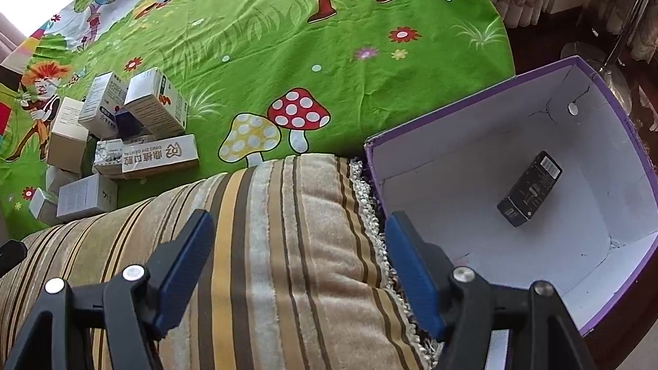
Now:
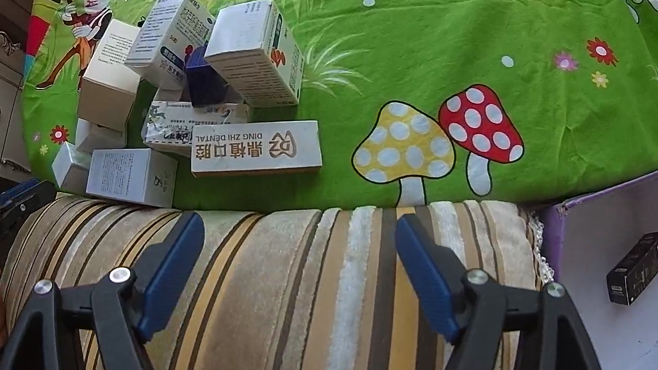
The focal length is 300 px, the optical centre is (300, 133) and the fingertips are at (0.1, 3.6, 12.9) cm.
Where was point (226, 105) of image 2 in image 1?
[141, 136]
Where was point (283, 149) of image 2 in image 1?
[174, 152]
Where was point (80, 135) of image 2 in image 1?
[49, 178]
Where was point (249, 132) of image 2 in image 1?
[153, 146]
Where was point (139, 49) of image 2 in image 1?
[86, 110]
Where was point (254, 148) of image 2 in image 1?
[157, 154]
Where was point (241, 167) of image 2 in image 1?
[150, 165]
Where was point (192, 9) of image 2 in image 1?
[116, 82]
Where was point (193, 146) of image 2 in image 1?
[122, 159]
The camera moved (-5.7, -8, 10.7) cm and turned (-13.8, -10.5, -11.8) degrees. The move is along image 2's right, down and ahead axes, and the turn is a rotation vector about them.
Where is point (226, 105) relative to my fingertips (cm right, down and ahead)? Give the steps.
In image 1: (141, 136)
Lens distortion: large, but it mostly cancels out here
Corrected for the turn = (141, 136) rotated by (13.8, 10.5, 11.8) degrees = (211, 39)
Disparity in y = 39 - 105 = -66 px
Pixels from centre = 39 - 133 = -94 px
Depth = (focal length · move down - pixels from centre · move ahead) / disparity = (300 · (-8) - (-94) · 10.7) / (-66) = (-2400 - (-1005.8)) / (-66) = -1394.2 / (-66) = 21.1 cm
Right of the camera ≈ -5.4 cm
Down from the camera ≈ -2.1 cm
From the fingertips = (right, down, depth) - fingertips = (-5.4, -2.1, 21.1) - (0.1, 3.6, 12.9) = (-5.5, -5.7, 8.2) cm
Would closing now pinch that exact spot? no
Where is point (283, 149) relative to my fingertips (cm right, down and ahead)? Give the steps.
In image 1: (174, 152)
Lens distortion: small
Corrected for the turn = (174, 152) rotated by (13.8, 10.5, 11.8) degrees = (239, 60)
Disparity in y = 60 - 149 = -89 px
Pixels from centre = 60 - 133 = -73 px
Depth = (focal length · move down - pixels from centre · move ahead) / disparity = (300 · (-8) - (-73) · 10.7) / (-89) = (-2400 - (-781.1)) / (-89) = -1618.9 / (-89) = 18.2 cm
Right of the camera = (x - centre x) · depth / focal length = (283 - 300) · 18.2 / 300 = -1.0 cm
Down from the camera = (y - centre y) · depth / focal length = (149 - 133) · 18.2 / 300 = 1.0 cm
From the fingertips = (right, down, depth) - fingertips = (-1.0, 1.0, 18.2) - (0.1, 3.6, 12.9) = (-1.1, -2.6, 5.3) cm
Would closing now pinch that exact spot? no
